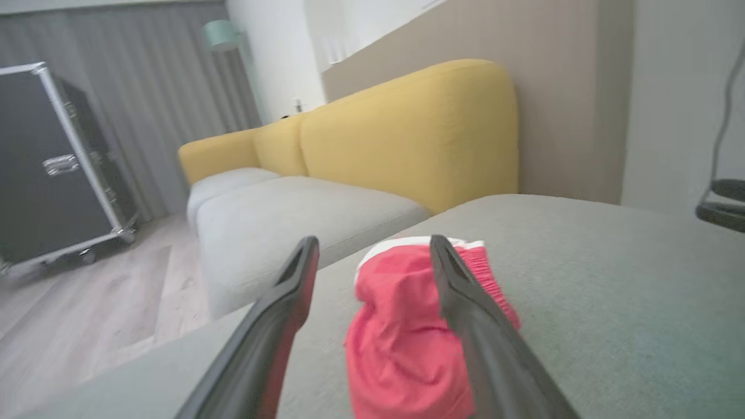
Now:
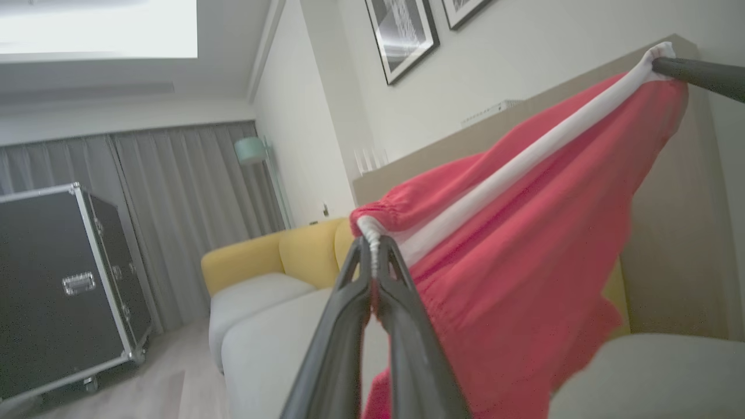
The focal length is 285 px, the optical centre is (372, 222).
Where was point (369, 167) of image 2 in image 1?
[339, 58]
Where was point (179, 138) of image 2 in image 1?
[142, 17]
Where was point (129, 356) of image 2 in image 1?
[118, 233]
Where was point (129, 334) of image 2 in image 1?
[116, 214]
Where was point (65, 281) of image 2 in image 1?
[46, 163]
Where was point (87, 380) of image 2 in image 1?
[83, 251]
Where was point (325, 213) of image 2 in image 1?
[298, 108]
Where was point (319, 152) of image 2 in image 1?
[290, 39]
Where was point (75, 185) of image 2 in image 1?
[40, 64]
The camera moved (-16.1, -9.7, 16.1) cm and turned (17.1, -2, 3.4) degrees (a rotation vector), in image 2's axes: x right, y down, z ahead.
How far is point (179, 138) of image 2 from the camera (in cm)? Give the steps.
Same point in image 1: (142, 17)
Lens distortion: too large to triangulate
Depth ~ 303.5 cm
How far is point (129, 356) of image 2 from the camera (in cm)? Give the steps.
Same point in image 1: (118, 233)
Lens distortion: too large to triangulate
Depth ~ 177.5 cm
